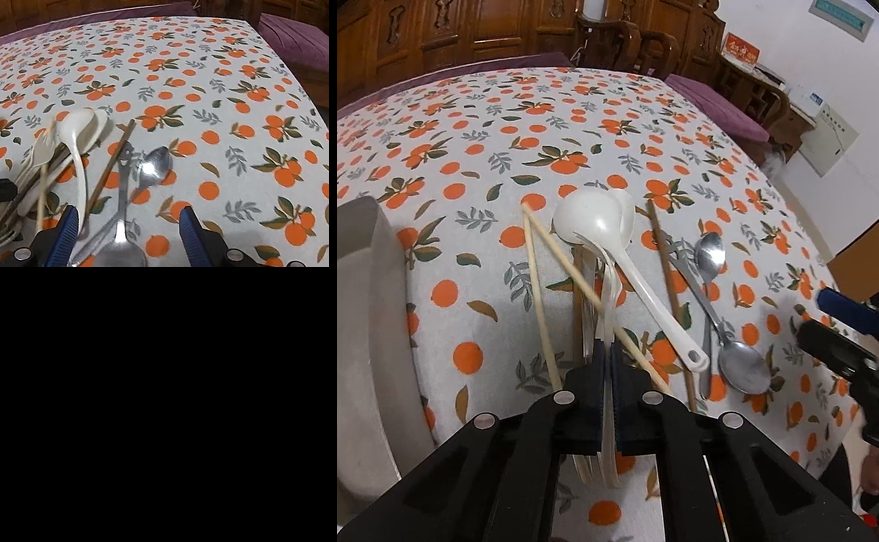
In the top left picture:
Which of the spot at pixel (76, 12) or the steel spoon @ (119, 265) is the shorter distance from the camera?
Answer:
the steel spoon @ (119, 265)
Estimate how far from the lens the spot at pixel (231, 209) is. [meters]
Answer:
0.198 meters
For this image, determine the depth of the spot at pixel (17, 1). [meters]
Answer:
1.023 meters
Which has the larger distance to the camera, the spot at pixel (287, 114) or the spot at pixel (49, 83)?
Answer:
the spot at pixel (49, 83)
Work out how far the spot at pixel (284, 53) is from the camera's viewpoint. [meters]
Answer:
0.676 meters
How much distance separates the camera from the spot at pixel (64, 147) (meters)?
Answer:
0.251 meters
